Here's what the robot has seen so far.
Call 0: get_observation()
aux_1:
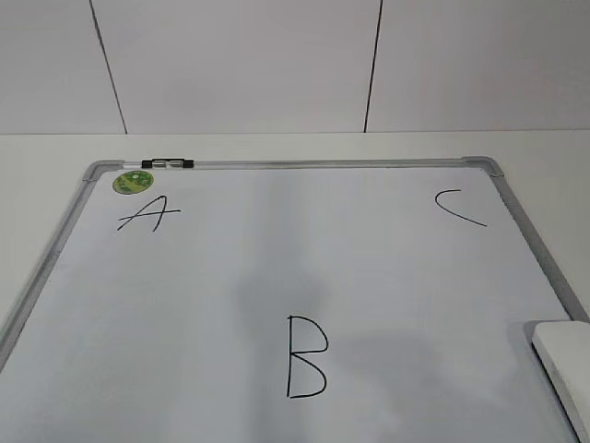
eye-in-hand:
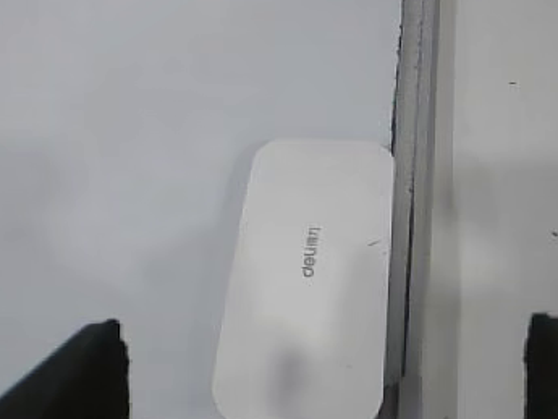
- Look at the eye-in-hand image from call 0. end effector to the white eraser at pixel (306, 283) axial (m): 0.170
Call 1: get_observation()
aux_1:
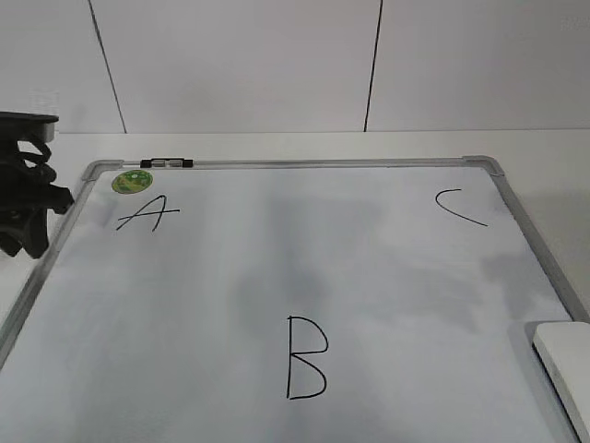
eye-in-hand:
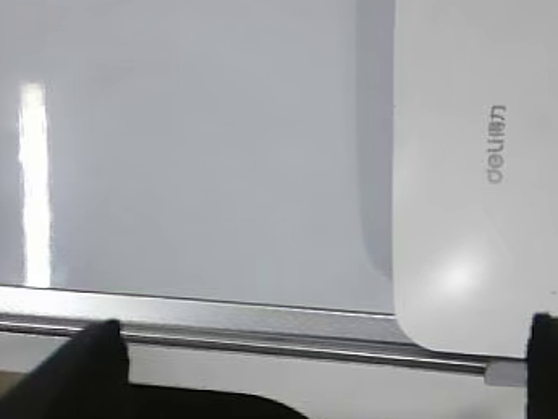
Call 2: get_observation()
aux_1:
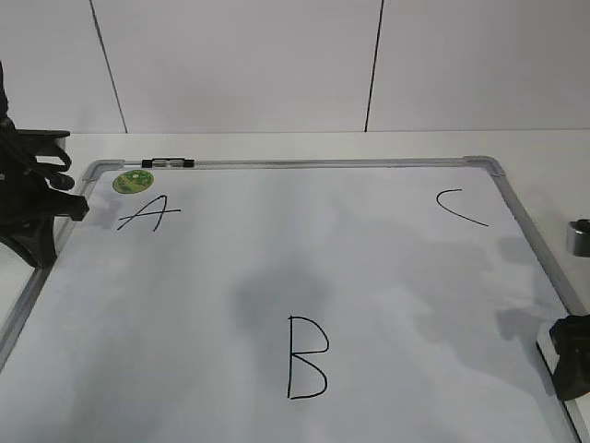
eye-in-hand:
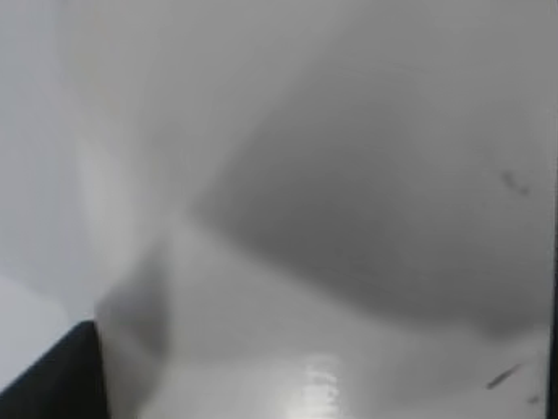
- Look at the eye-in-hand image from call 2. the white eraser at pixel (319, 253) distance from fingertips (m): 0.026
